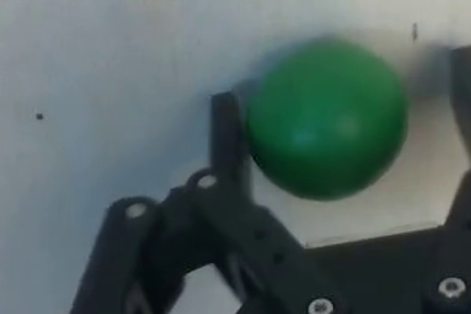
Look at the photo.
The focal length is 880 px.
How wide do my fingers need to spread to hold the green ball at (327, 118) in centimetres?
=> 4.4 cm
Give me the range from the camera to the green ball at (327, 118). [centimetres]
=> 22.4 cm
